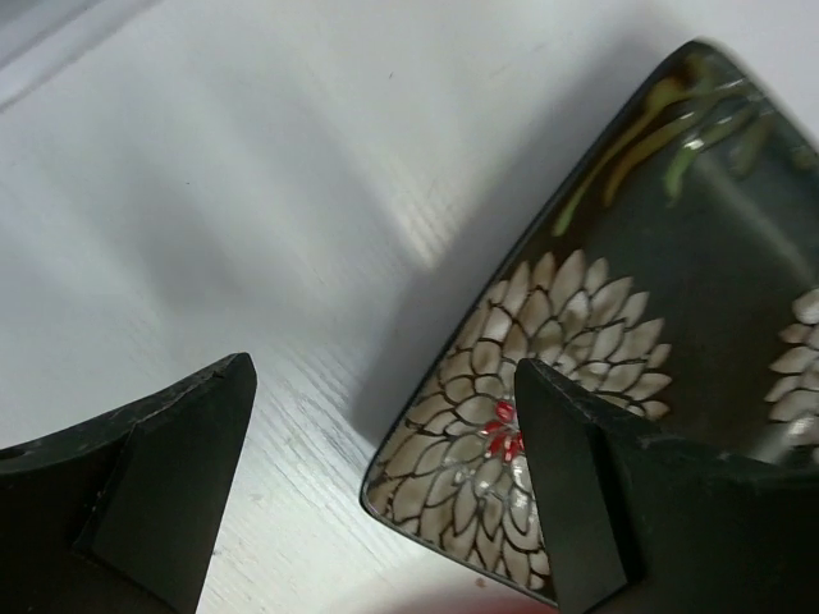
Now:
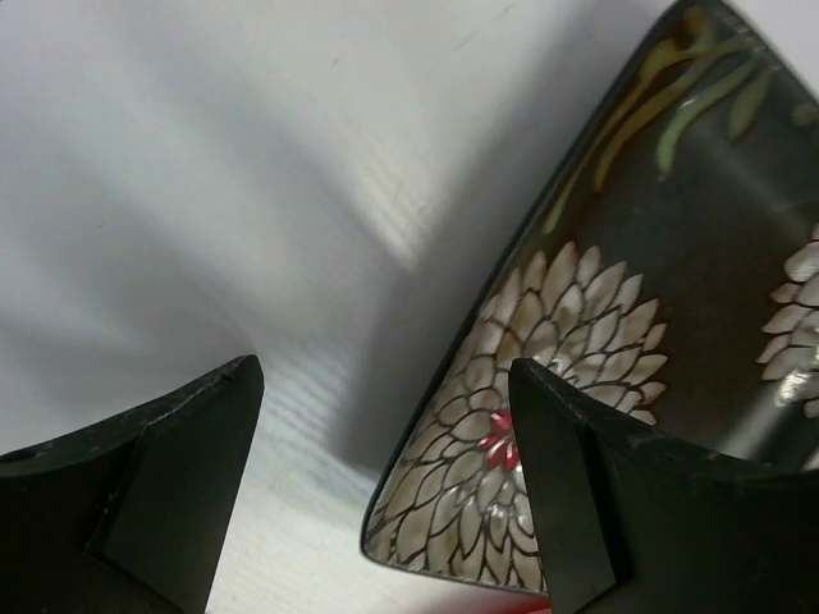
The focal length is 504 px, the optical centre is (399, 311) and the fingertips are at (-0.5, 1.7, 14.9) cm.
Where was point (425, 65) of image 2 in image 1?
[465, 87]
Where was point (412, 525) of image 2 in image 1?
[410, 491]
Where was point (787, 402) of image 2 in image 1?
[796, 446]
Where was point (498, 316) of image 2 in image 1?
[507, 305]
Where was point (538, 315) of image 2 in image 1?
[546, 314]
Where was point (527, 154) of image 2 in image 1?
[549, 169]
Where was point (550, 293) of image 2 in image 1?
[558, 295]
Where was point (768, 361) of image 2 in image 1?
[777, 400]
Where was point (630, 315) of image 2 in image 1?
[635, 330]
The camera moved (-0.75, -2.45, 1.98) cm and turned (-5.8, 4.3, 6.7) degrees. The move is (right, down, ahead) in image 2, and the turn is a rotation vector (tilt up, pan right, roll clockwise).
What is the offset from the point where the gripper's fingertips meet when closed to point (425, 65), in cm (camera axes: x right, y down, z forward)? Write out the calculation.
Match in image 1: (465, 87)
Lens distortion: small
Without the rotation = (465, 87) rotated by (5.8, -4.3, -6.7) degrees = (399, 20)
Shift in y = 20 − 65 = -45 px
Pixels from centre = 20 − 311 = -291 px
Depth = (focal length × move down − pixels from centre × move ahead) / shift = (504 × (-2.45) − (-291) × 1.98) / (-45) = (-1234.8 − (-576.18)) / (-45) = -658.62 / (-45) = 14.6 cm
Right of the camera = (x − centre x) × depth / focal length = (425 − 399) × 14.6 / 504 = 0.8 cm
Down from the camera = (y − centre y) × depth / focal length = (65 − 311) × 14.6 / 504 = -7.1 cm
From the fingertips = (right, down, depth) − fingertips = (0.8, -7.1, 14.6) − (-0.5, 1.7, 14.9) = (1.3, -8.8, -0.3) cm
Would the fingertips close on that exact spot? no
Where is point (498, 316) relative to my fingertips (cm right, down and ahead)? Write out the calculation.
Match in image 1: (507, 305)
Lens distortion: small
Without the rotation = (507, 305) rotated by (5.8, -4.3, -6.7) degrees = (464, 244)
Shift in y = 244 − 316 = -72 px
Pixels from centre = 244 − 311 = -67 px
Depth = (focal length × move down − pixels from centre × move ahead) / shift = (504 × (-2.45) − (-67) × 1.98) / (-72) = (-1234.8 − (-132.66)) / (-72) = -1102.14 / (-72) = 15.3 cm
Right of the camera = (x − centre x) × depth / focal length = (498 − 399) × 15.3 / 504 = 3.0 cm
Down from the camera = (y − centre y) × depth / focal length = (316 − 311) × 15.3 / 504 = 0.2 cm
From the fingertips = (right, down, depth) − fingertips = (3.0, 0.2, 15.3) − (-0.5, 1.7, 14.9) = (3.5, -1.5, 0.4) cm
Would the fingertips close on that exact spot? maybe
